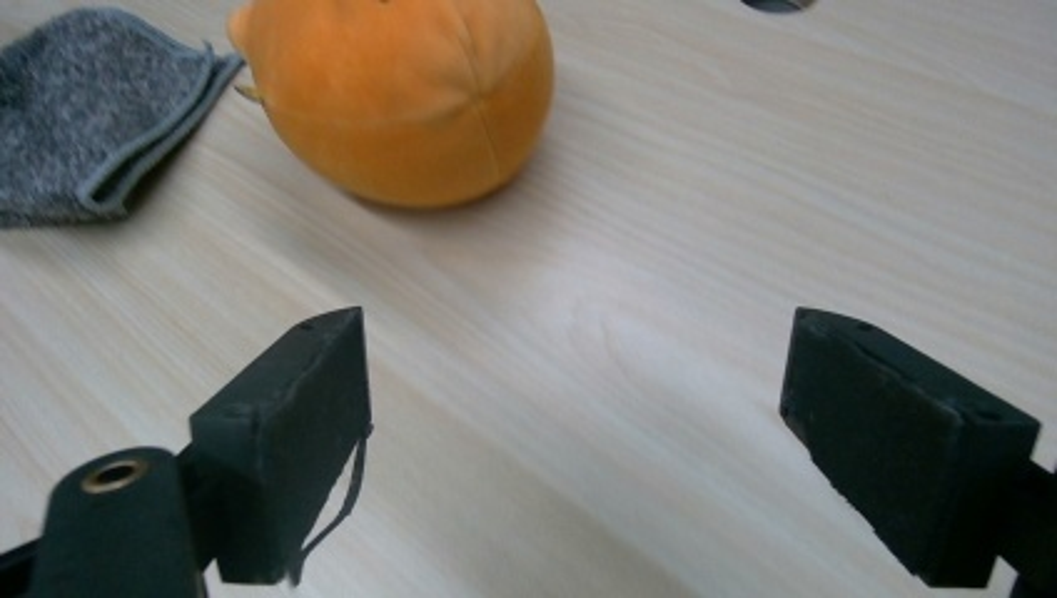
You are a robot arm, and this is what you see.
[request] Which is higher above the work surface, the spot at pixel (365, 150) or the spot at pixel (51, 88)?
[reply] It's the spot at pixel (365, 150).
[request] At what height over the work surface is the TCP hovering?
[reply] I'd estimate 3.9 in.
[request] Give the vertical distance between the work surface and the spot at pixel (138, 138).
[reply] Its height is 1.0 in.
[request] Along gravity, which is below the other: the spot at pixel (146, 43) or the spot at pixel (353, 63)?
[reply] It's the spot at pixel (146, 43).
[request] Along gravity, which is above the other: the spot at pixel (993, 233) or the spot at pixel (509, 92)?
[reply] It's the spot at pixel (509, 92).
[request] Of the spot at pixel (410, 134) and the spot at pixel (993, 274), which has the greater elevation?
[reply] The spot at pixel (410, 134) is higher.
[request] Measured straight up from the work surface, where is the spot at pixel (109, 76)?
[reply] It's 1.1 in up.
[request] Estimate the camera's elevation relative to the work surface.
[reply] The camera is at 7.9 in.
